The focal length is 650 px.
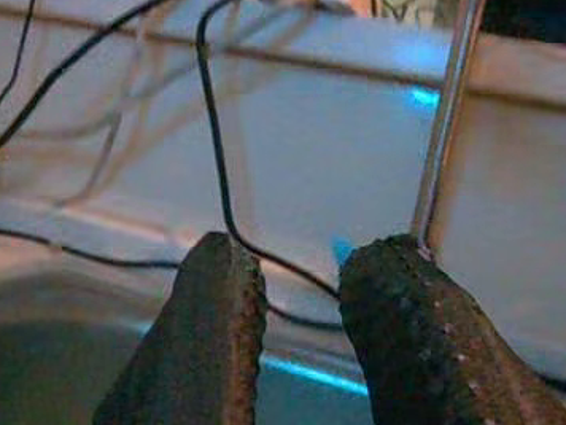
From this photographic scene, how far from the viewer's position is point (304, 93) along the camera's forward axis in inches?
19.24

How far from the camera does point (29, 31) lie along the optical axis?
0.55 meters

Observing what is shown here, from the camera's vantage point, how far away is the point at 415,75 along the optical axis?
45.4 centimetres

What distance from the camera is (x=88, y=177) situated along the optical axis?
21.73 inches

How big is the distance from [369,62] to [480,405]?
0.42 meters

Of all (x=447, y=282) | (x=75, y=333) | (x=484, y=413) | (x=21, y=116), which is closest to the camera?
(x=484, y=413)

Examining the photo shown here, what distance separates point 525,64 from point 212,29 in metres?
0.23

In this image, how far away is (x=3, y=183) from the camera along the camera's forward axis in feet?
1.88

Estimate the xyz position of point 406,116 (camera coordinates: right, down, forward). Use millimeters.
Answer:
(89, -70, 467)

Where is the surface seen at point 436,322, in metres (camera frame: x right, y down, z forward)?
(0.018, 0.013, 0.075)

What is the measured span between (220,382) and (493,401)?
1.10 inches

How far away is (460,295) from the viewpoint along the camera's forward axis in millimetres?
81

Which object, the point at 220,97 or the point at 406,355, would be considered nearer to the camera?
the point at 406,355

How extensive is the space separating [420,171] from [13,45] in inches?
14.55

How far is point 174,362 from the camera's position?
0.226 feet

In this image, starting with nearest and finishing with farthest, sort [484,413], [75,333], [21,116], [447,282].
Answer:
[484,413] < [447,282] < [75,333] < [21,116]

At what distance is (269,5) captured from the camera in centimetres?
47.2

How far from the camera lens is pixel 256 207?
19.86 inches

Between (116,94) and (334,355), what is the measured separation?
0.28m

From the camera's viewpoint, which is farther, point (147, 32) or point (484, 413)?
point (147, 32)

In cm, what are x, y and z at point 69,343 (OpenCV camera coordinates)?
(-14.3, 8.7, 41.8)
